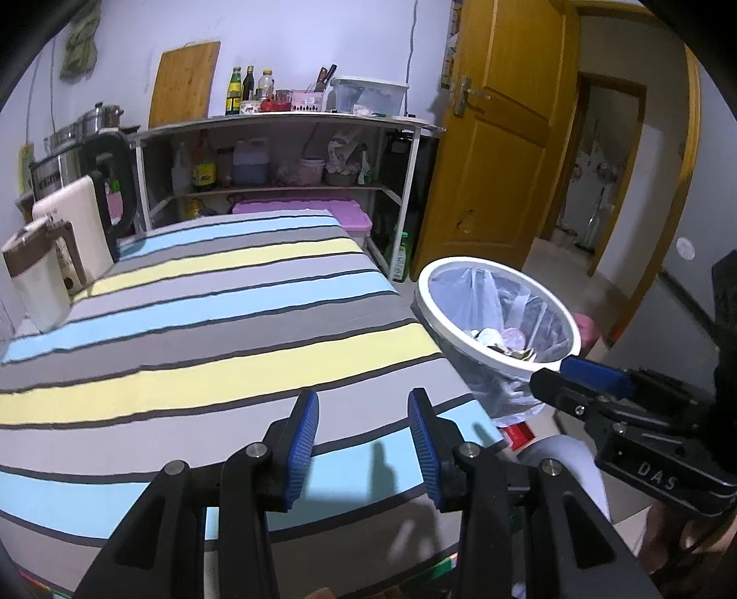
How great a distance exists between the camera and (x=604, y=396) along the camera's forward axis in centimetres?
9.5

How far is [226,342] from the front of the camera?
0.786 ft

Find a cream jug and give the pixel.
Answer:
[35,281]

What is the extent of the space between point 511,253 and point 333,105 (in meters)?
1.29

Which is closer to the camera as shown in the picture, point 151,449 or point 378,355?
point 151,449

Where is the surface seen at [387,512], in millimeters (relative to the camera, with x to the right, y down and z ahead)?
(13, 119, 148)

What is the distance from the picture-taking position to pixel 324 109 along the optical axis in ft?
3.36

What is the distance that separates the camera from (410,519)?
144mm

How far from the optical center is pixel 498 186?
3.904ft

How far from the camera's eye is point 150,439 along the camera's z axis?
0.492ft

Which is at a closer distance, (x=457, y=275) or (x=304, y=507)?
(x=304, y=507)

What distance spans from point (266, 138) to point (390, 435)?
1348 millimetres

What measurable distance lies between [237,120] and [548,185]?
5.393ft

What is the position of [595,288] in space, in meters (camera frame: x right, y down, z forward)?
(2.016, -0.284, 1.882)

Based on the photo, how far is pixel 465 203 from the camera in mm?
1189

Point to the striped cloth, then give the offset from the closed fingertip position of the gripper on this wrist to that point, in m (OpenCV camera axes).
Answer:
(207, 332), offset (-0.152, -0.023, 0.113)

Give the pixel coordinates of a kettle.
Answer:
[78,226]

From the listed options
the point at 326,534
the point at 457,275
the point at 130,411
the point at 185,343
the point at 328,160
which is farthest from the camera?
the point at 328,160

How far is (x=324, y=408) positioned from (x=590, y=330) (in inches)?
52.33

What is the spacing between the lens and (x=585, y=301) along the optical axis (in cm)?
162.9
